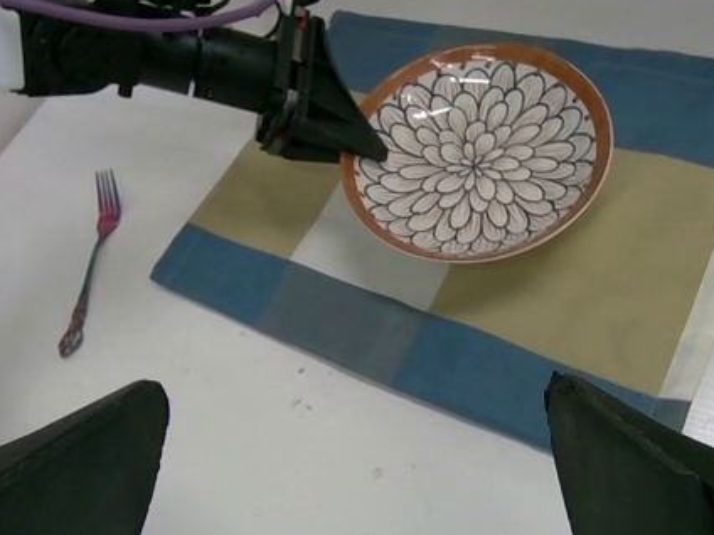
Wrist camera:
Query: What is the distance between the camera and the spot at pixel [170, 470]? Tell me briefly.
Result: That's 20.6 in.
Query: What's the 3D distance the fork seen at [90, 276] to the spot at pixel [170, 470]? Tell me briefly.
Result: Roughly 9.3 in.
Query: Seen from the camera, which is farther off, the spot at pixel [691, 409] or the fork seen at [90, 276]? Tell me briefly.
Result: The fork seen at [90, 276] is the more distant one.
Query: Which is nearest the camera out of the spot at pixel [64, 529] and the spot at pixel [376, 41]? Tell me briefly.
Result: That would be the spot at pixel [64, 529].
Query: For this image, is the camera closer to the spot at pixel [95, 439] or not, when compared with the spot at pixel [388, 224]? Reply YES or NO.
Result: YES
